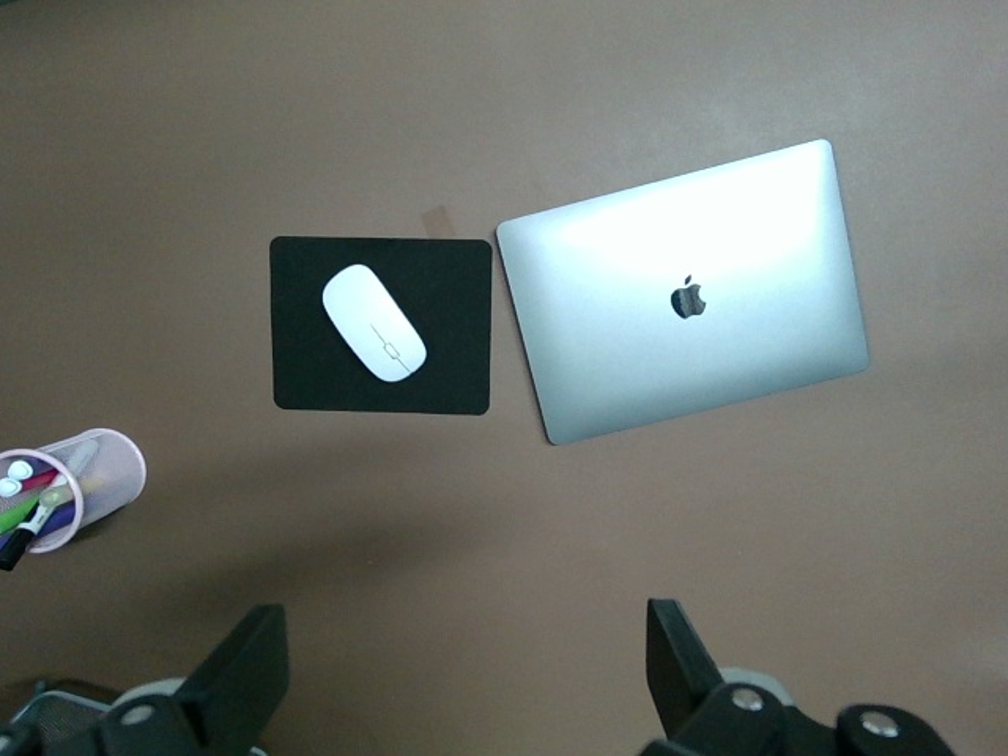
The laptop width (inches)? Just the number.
8.2

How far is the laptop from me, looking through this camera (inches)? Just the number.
21.6

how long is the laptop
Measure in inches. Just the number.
11.8

